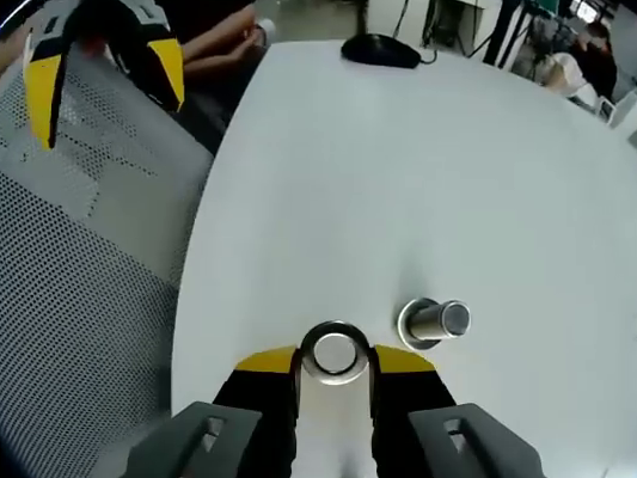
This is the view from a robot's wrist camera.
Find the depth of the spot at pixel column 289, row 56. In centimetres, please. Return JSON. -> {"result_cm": 30.7}
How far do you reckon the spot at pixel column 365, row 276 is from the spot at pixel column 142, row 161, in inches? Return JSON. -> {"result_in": 8.3}
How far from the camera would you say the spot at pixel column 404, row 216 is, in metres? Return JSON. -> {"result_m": 0.198}
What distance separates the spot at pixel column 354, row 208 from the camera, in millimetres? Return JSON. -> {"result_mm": 204}
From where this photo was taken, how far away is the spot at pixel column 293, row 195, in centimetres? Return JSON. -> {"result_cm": 21.3}
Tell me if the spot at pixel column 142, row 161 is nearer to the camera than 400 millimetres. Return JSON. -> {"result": true}
